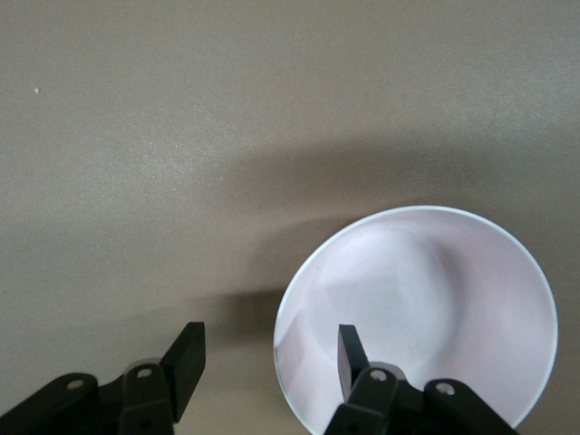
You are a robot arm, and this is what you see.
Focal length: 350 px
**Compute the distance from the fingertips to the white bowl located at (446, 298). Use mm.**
95mm in a straight line.

